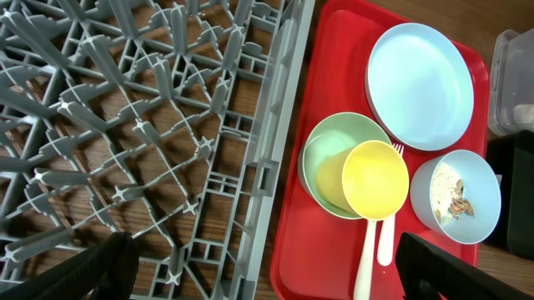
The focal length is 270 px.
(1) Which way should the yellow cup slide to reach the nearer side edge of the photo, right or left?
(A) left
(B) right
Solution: B
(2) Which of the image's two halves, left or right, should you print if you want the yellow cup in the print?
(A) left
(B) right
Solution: B
